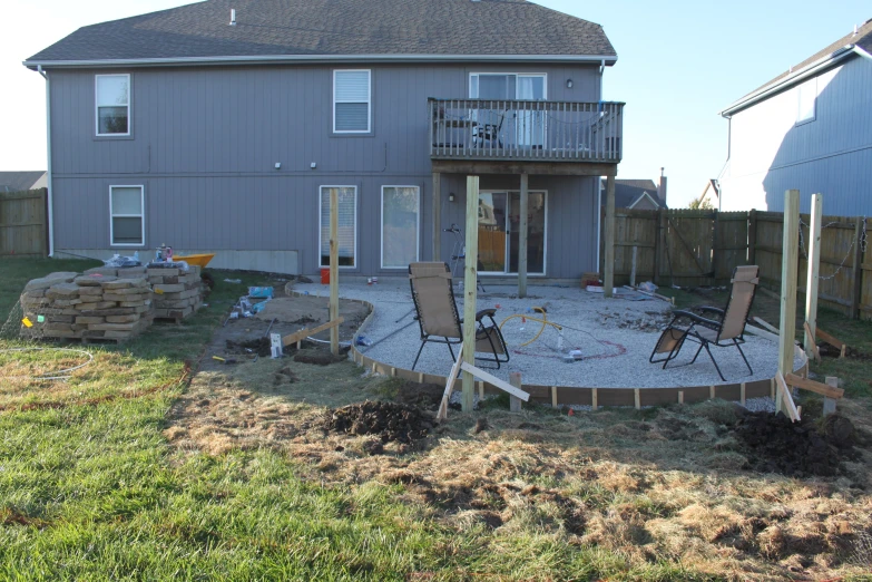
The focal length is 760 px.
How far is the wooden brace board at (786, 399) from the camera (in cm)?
547.5
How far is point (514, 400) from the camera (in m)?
5.902
